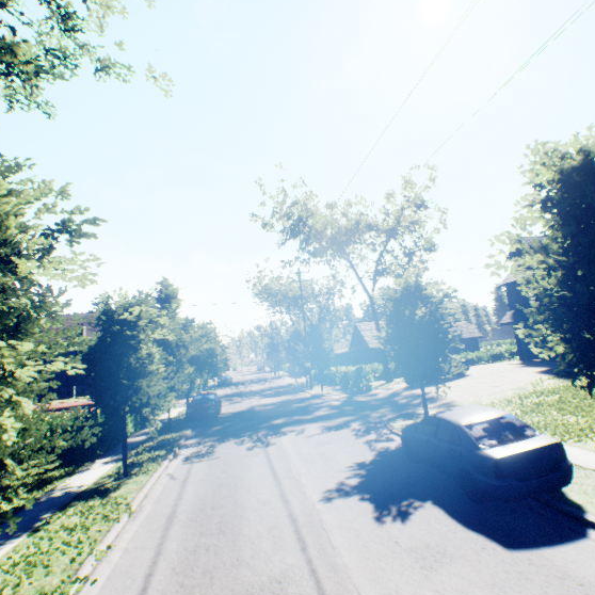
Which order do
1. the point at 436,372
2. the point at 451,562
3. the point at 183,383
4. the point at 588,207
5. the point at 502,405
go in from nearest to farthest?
the point at 451,562 < the point at 588,207 < the point at 436,372 < the point at 502,405 < the point at 183,383

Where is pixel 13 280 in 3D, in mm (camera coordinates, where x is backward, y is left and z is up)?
(-4560, 3684, 204)

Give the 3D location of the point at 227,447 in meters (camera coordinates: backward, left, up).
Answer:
(-14.43, 2.93, -6.36)

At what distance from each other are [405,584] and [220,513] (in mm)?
4765

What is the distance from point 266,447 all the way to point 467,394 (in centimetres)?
1226

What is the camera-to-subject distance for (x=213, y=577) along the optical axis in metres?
5.68

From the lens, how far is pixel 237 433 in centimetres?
1699

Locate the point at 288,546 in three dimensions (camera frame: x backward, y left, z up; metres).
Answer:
(-6.32, 0.16, -4.67)

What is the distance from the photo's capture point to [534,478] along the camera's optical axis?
6.46 m

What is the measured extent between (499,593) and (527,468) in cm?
274

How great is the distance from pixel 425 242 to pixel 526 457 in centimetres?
2629

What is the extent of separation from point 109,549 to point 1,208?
678 cm

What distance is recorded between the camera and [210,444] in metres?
15.4

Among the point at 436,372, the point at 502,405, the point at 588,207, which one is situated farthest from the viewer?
the point at 502,405

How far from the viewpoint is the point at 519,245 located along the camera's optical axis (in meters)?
6.71

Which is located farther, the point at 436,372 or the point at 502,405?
the point at 502,405

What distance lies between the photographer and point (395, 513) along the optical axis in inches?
278

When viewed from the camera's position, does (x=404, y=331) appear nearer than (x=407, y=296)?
Yes

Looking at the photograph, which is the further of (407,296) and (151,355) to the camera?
(407,296)

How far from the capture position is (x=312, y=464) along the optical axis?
1087 cm

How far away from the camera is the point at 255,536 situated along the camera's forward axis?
681 centimetres

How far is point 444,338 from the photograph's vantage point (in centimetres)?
1225

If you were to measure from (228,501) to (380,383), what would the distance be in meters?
26.1
